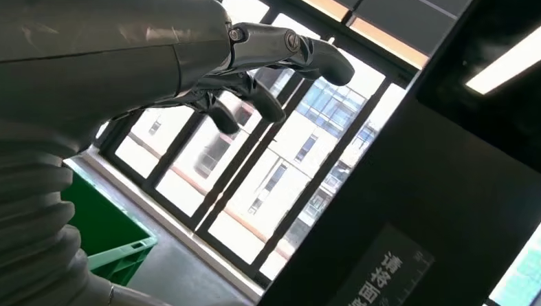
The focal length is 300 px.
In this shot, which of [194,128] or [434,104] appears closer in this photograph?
[434,104]

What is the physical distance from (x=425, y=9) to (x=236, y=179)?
1989 mm

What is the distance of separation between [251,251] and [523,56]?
2.482 m

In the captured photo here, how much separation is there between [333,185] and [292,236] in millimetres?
543

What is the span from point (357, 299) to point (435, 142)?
6.16 inches

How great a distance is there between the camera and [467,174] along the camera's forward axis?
0.254 meters

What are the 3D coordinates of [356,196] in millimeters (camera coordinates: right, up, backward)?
(79, -40, -272)

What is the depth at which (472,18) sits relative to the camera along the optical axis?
26.8 centimetres

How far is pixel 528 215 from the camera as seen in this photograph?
0.787 ft

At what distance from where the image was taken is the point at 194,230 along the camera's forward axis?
2.664 metres

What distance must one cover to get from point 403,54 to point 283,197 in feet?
4.837

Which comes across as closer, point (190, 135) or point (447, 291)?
point (447, 291)

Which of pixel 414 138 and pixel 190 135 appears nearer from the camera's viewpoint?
pixel 414 138

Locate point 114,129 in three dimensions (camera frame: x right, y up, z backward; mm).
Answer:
(-1527, 228, -2875)

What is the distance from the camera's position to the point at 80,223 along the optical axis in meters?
0.421

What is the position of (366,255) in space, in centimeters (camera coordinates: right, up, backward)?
(8.6, -9.2, -26.4)

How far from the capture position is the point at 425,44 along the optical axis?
218.4 cm

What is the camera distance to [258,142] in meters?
2.566

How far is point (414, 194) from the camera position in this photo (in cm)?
26.1

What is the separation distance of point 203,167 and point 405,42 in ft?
6.358

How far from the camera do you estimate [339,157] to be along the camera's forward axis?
240.4 cm
